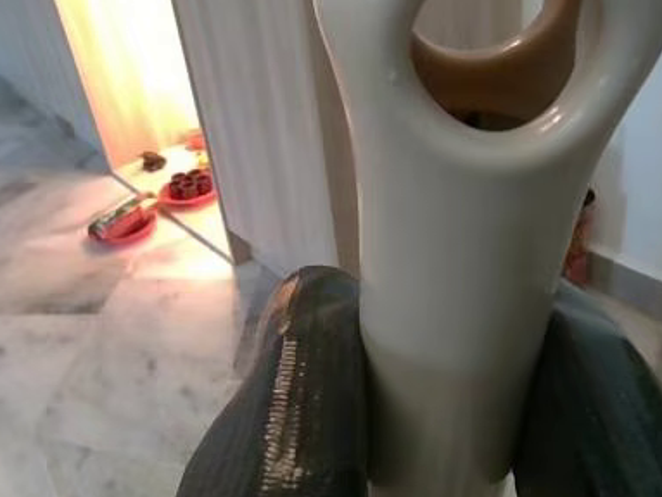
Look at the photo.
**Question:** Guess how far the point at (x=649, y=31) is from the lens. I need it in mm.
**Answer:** 59

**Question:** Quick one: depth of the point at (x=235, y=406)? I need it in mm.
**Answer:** 70

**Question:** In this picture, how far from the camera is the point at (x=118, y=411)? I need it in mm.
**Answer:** 1159

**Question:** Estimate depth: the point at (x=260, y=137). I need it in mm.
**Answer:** 1150

